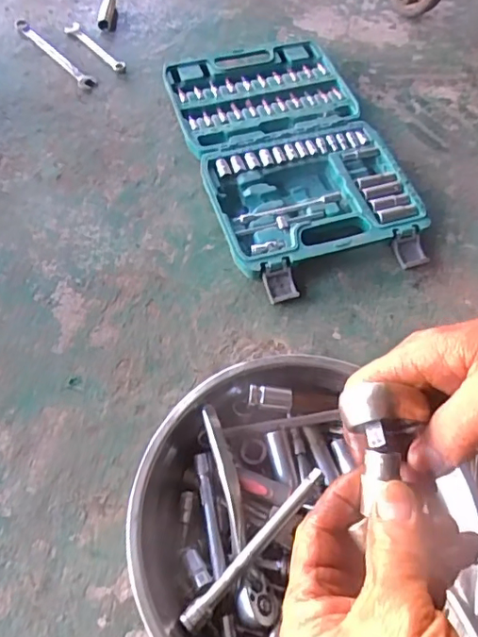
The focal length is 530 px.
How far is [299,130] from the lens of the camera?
2.294ft

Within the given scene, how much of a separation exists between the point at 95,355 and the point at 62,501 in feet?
0.480

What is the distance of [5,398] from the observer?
0.531 meters

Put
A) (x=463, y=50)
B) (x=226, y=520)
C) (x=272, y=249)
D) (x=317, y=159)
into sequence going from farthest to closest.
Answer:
(x=463, y=50)
(x=317, y=159)
(x=272, y=249)
(x=226, y=520)

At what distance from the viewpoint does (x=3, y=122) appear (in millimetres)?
707

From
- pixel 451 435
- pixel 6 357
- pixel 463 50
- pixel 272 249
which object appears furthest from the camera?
pixel 463 50

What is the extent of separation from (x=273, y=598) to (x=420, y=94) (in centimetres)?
71.0

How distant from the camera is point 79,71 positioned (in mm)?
759

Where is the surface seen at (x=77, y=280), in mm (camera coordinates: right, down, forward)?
(-188, -44, 607)

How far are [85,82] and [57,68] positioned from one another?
52 mm

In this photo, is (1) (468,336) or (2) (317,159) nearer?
(1) (468,336)

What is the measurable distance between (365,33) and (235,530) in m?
0.790

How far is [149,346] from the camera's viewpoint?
568 mm

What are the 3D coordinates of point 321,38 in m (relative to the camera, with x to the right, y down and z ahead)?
(0.133, -0.449, 0.829)

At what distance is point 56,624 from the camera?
444 millimetres

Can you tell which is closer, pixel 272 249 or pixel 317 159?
pixel 272 249

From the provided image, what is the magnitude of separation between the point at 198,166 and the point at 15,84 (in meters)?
0.308

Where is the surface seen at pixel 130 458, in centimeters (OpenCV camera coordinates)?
(-10.5, 13.3, 51.2)

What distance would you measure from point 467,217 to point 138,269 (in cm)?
42.1

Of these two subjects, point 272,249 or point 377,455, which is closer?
point 377,455

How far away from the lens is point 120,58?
0.773 metres

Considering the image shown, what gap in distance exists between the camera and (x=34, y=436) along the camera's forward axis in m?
0.516

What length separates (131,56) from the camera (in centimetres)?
77.7
